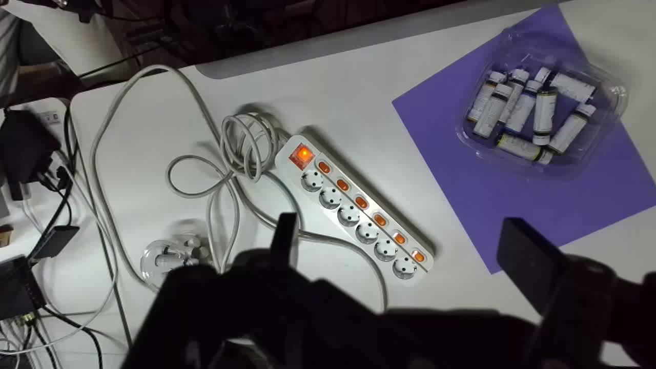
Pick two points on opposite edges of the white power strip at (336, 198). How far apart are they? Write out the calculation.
True span ≈ 31.7 cm
Opposite edges: (281, 149), (424, 275)
Span in pixels = √((424 - 281)² + (275 - 149)²) = 191 px
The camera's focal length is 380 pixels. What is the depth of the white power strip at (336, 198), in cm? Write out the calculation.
Depth = focal length · true span / span in pixels = 380 · 31.7 / 191 = 63.1 cm
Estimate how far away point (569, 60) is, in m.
0.524
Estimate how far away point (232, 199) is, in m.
0.716
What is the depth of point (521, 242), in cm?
14.3
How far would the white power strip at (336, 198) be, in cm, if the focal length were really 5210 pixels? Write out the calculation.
Depth = focal length · true span / span in pixels = 5210 · 31.7 / 191 = 864.7 cm
